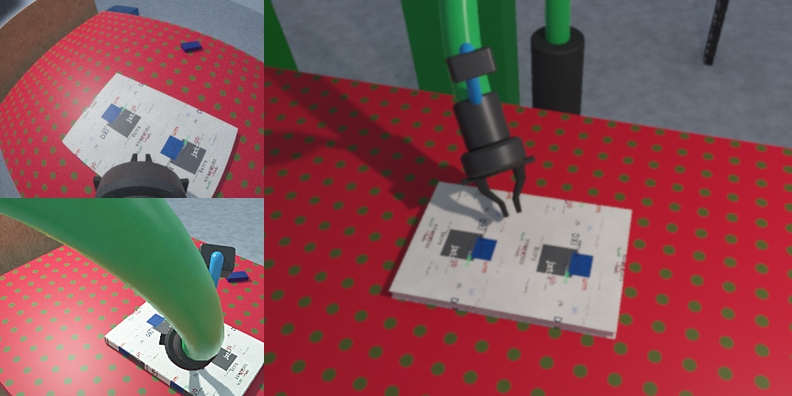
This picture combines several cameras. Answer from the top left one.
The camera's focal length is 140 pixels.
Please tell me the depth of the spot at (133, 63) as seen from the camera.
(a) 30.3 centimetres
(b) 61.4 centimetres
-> (a)
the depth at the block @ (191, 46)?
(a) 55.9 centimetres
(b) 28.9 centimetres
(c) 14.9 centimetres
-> (b)
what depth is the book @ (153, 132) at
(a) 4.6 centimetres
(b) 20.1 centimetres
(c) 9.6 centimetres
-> (b)
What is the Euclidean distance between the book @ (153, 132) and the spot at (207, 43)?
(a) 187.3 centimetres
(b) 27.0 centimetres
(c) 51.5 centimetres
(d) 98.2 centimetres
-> (b)
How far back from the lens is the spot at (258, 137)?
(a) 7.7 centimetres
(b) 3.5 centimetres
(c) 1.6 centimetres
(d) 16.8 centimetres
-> (d)
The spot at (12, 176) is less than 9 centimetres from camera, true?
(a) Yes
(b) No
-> (b)
